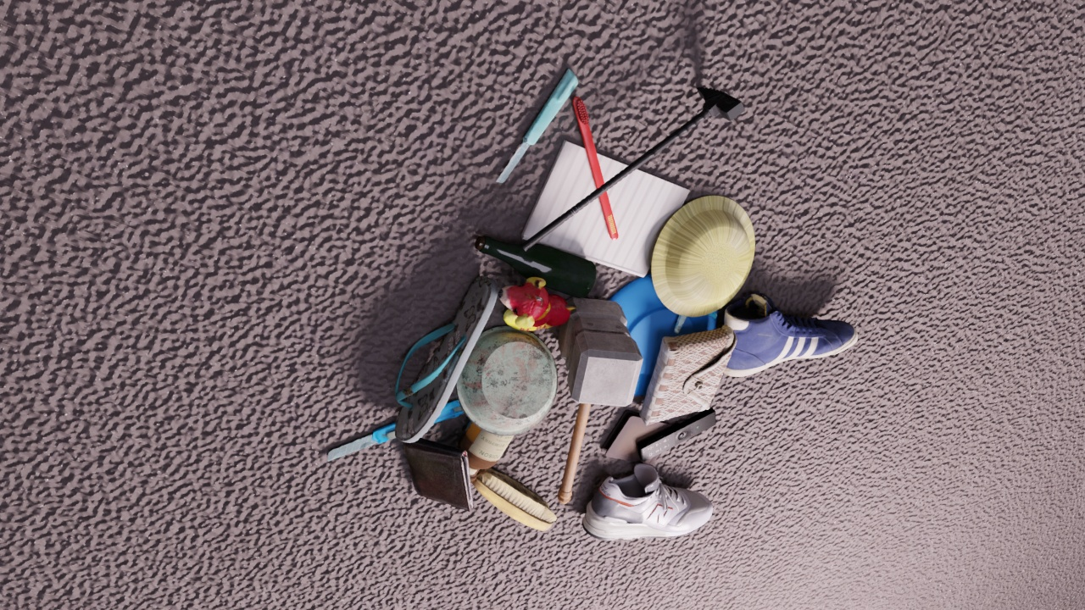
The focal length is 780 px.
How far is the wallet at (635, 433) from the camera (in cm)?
130.8
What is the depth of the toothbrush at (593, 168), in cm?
102.6
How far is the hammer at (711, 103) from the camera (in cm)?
100.4
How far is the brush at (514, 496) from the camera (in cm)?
125.0
